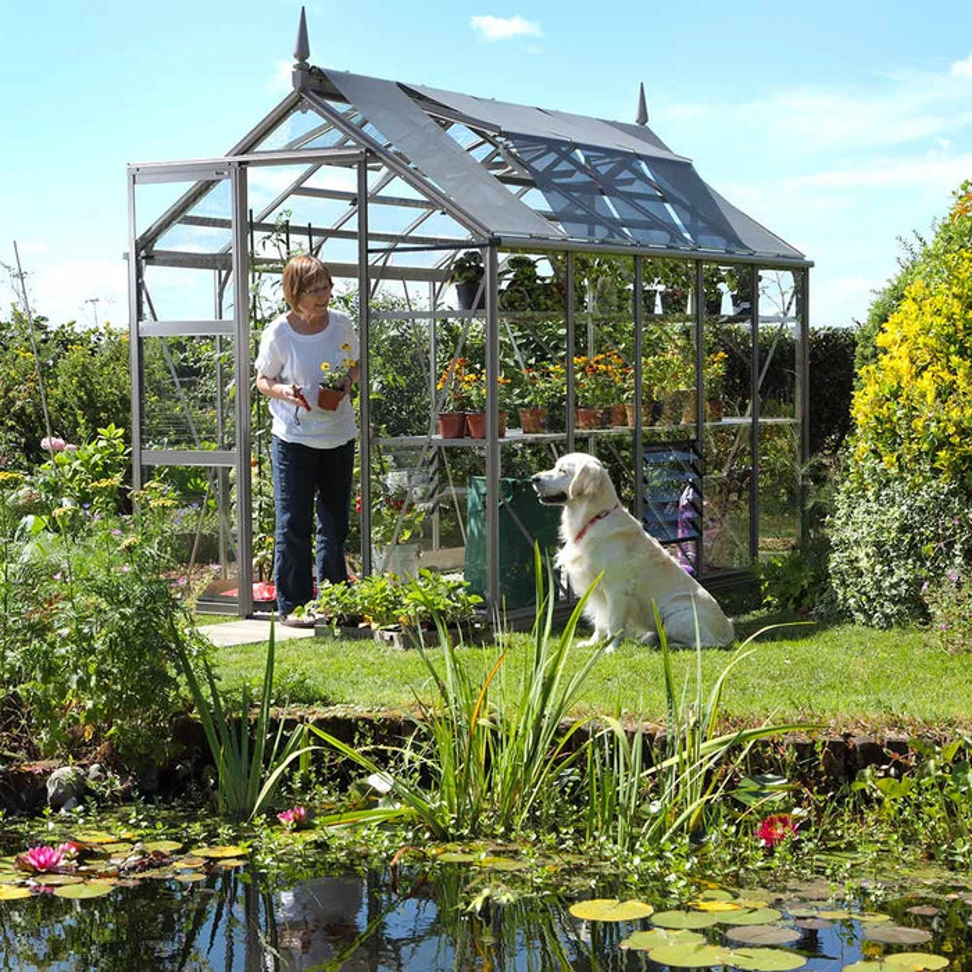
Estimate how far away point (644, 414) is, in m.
10.195
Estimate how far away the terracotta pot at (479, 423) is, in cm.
889.1
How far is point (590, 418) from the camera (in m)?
9.656
